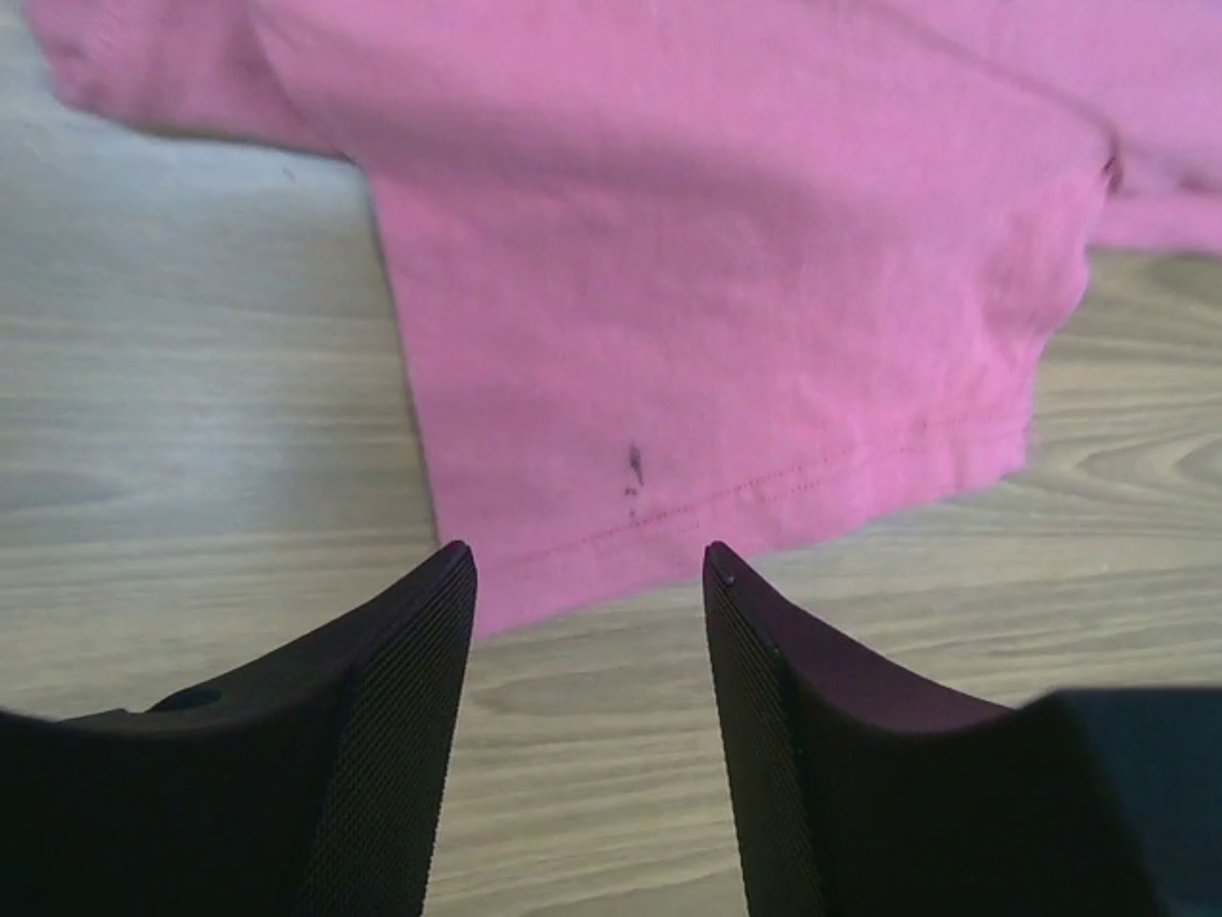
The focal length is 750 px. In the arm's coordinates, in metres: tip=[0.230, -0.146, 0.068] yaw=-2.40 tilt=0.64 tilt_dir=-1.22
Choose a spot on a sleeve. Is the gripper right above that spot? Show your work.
Sleeve: at (176, 65)
Where the gripper would land: (535, 466)
Gap right in the picture ≈ -0.071 m
Gap up in the picture ≈ 0.095 m
Picture right, in the arm's axes = (cos(yaw), sin(yaw)) = (cos(-2.40), sin(-2.40)) = (-0.737, -0.675)
Picture up, in the arm's axes = (-sin(yaw), cos(yaw)) = (0.675, -0.737)
Move = gap right × picture right + gap up × picture up = -0.071 × (-0.737, -0.675) + 0.095 × (0.675, -0.737) = (0.116, -0.022) m
New position = tip + move = (0.230, -0.146) + (0.116, -0.022) = (0.346, -0.168) m
Length of the move = √(0.116² + (-0.022)²) = 0.118 m
Lined up (within 0.02 m)? 0.118 ≥ 0.02, so no
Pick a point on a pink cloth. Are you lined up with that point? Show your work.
Pink cloth: at (736, 262)
Where the gripper would land: (535, 466)
Gap right in the picture ≈ 0.056 m
Gap up in the picture ≈ 0.052 m
Picture right, in the arm's axes = (cos(yaw), sin(yaw)) = (cos(-2.40), sin(-2.40)) = (-0.737, -0.675)
Picture up, in the arm's axes = (-sin(yaw), cos(yaw)) = (0.675, -0.737)
Move = gap right × picture right + gap up × picture up = 0.056 × (-0.737, -0.675) + 0.052 × (0.675, -0.737) = (-0.006, -0.076) m
New position = tip + move = (0.230, -0.146) + (-0.006, -0.076) = (0.224, -0.222) m
Length of the move = √((-0.006)² + (-0.076)²) = 0.076 m
Lined up (within 0.02 m)? 0.076 ≥ 0.02, so no
